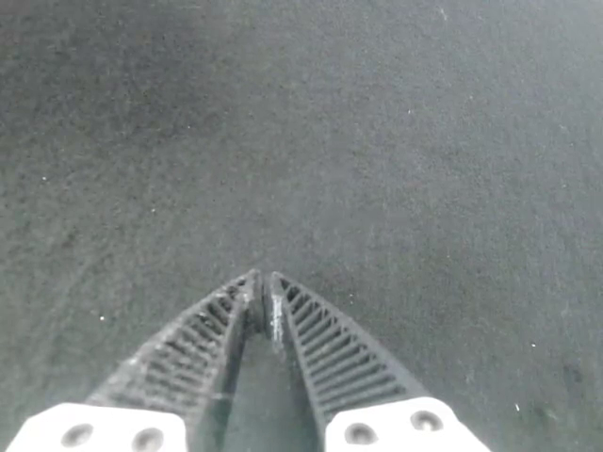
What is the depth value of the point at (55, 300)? 15.3 centimetres
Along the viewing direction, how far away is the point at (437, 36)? 26.1 centimetres
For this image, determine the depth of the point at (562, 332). 20.3 centimetres
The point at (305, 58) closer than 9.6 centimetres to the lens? no
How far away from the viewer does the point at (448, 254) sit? 20.3 centimetres
